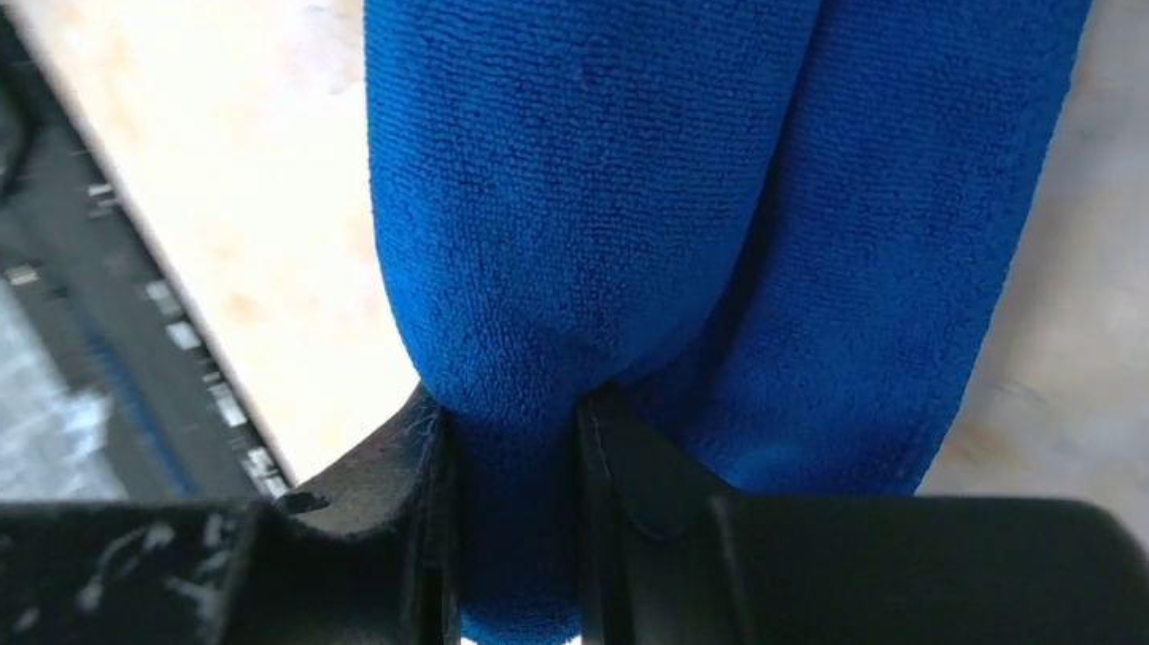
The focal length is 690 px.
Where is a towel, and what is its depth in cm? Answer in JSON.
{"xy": [715, 88], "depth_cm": 9.3}
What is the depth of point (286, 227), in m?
0.211
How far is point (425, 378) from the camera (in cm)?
10.7
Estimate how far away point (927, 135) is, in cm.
10.1
